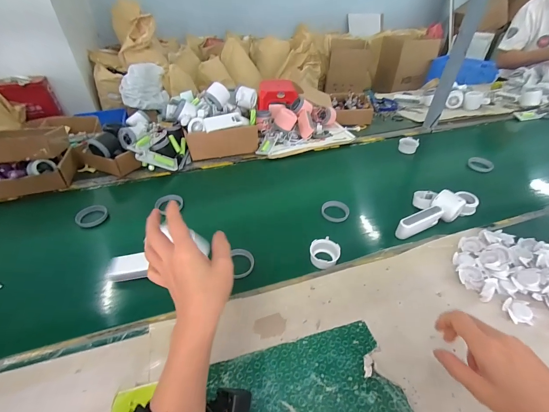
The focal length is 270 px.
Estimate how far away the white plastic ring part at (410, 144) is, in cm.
81.5
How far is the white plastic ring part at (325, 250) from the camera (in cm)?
50.7
